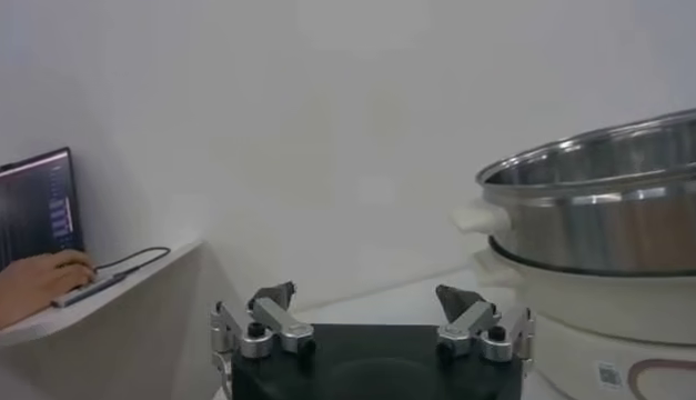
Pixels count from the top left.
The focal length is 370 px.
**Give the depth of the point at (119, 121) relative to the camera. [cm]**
Somewhere near 73.3 cm.

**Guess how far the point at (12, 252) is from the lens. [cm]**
73.5 cm from the camera.

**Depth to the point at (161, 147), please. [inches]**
Roughly 28.7 in from the viewpoint.

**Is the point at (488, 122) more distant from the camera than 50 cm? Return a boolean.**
true

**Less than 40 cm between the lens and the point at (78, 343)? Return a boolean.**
false

